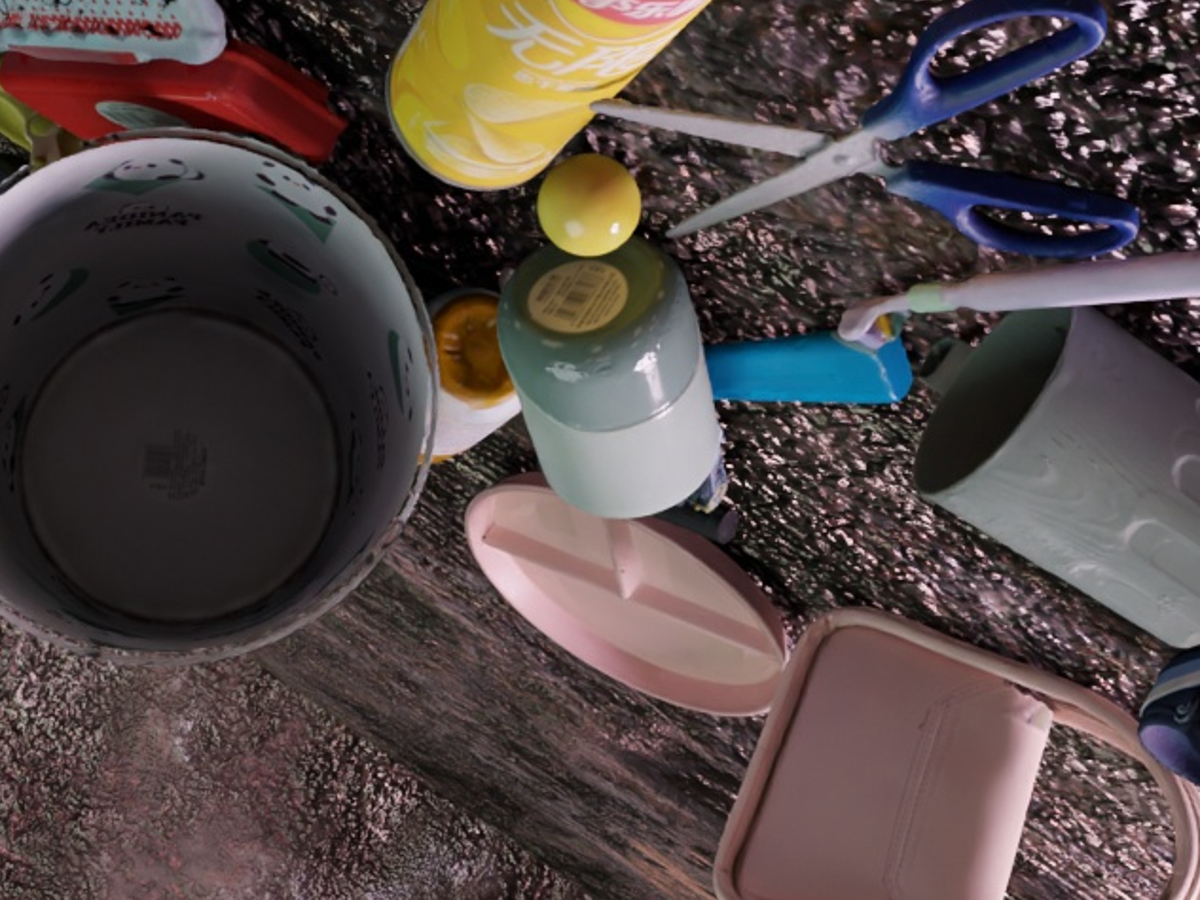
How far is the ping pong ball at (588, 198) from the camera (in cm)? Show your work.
Edges: (536, 205), (641, 205)
True size ≈ 4.1 cm
Size in pixels = 641 - 536 = 105 px
Focal length ≈ 1740 px
Depth = focal length × true size / size in pixels = 1740 × 4.1 / 105 = 67.9 cm
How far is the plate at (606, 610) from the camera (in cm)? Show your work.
Edges: (466, 510), (784, 669)
True size ≈ 22.5 cm
Size in pixels = √((784 - 466)² + (669 - 510)²) = 356 px
Depth = focal length × true size / size in pixels = 1740 × 22.5 / 356 = 110.0 cm
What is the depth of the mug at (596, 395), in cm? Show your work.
Edges: (632, 239), (632, 518)
True size ≈ 12.1 cm
Size in pixels = 518 - 239 = 279 px
Depth = focal length × true size / size in pixels = 1740 × 12.1 / 279 = 75.5 cm
